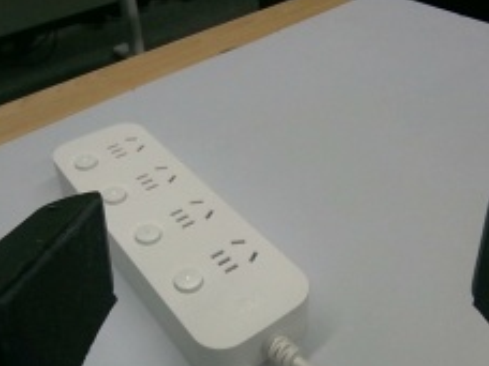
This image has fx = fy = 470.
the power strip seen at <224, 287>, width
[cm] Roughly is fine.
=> 7
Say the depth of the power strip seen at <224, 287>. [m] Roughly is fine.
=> 0.23
